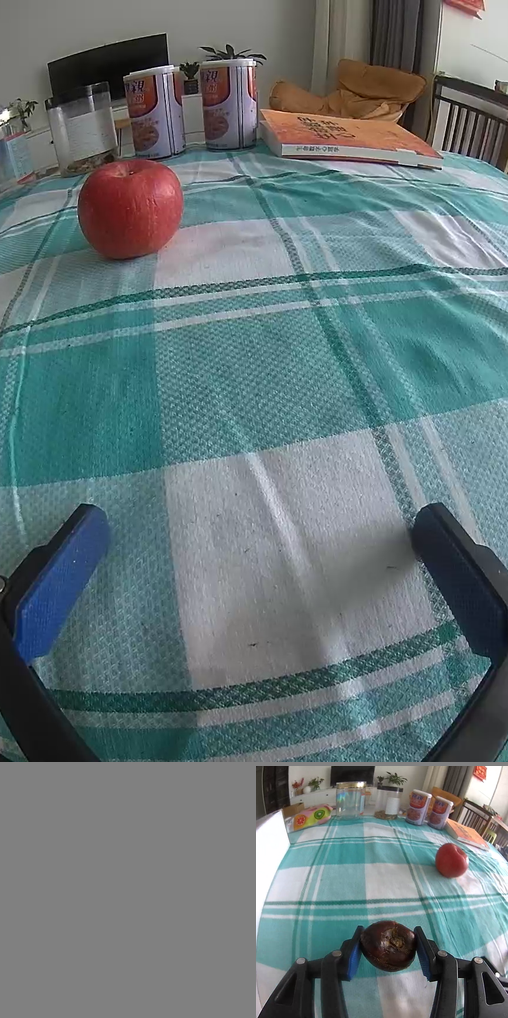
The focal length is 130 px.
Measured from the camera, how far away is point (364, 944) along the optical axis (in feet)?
0.292

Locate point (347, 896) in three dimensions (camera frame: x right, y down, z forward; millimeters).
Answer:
(-48, 6, 170)

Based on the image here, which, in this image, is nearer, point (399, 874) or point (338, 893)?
point (338, 893)

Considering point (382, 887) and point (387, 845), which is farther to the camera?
point (387, 845)

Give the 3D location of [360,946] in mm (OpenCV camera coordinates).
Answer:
(-17, 42, 92)

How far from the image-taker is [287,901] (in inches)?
5.92

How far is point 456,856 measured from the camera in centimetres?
18.5

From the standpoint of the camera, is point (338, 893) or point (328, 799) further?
point (328, 799)

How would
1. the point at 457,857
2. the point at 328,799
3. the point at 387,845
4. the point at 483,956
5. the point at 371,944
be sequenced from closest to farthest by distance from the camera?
the point at 371,944, the point at 483,956, the point at 457,857, the point at 387,845, the point at 328,799

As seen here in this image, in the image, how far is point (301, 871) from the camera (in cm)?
19.0

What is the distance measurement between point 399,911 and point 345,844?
0.183 meters

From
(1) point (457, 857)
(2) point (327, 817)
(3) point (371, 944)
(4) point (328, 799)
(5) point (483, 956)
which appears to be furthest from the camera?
(4) point (328, 799)

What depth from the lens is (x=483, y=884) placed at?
9.02 inches

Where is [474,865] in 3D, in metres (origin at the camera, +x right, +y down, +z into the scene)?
(0.255, -0.078, 0.276)

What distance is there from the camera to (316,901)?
15.8cm

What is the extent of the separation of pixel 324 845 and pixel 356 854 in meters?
0.086

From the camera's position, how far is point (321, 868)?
0.198 m

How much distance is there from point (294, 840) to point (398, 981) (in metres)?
0.369

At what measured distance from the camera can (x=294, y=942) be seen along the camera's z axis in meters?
0.119

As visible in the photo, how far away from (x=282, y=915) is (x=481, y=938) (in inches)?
12.07

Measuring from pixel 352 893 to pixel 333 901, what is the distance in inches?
1.16

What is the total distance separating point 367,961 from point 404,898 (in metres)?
0.100

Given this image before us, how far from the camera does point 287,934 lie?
4.85 inches
